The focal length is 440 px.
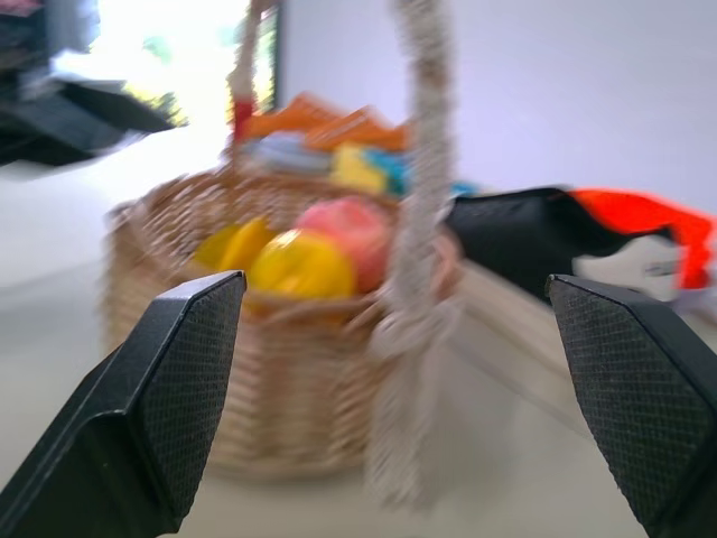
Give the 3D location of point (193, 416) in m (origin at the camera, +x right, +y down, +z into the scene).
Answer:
(-0.026, 0.024, 0.071)

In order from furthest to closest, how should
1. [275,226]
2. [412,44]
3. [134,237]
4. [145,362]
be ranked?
[275,226] → [134,237] → [412,44] → [145,362]

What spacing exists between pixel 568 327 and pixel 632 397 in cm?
2.4

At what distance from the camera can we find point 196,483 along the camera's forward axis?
0.073 m

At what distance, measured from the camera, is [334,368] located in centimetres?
18.5

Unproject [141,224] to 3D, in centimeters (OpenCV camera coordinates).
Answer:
(-10.5, -2.2, 21.9)

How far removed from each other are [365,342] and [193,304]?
11.4 centimetres

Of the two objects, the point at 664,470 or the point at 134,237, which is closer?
the point at 664,470

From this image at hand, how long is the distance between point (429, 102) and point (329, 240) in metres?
0.134

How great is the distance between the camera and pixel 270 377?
18.6 cm

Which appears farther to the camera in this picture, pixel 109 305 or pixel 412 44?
pixel 109 305

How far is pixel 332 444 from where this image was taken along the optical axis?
0.673ft

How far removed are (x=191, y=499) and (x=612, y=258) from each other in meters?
0.315

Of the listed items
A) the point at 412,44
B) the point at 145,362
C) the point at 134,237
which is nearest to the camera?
the point at 145,362

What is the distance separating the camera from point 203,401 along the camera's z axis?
0.247 feet

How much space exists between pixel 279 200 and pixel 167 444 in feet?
0.912

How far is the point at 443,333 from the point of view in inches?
7.09

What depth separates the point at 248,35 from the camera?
0.809ft

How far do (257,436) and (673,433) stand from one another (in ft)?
0.566

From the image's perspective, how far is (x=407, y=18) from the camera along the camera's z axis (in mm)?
144

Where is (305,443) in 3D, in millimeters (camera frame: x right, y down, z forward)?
(-22, 80, 202)

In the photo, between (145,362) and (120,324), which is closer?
(145,362)

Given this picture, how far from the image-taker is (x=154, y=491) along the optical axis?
0.063 metres
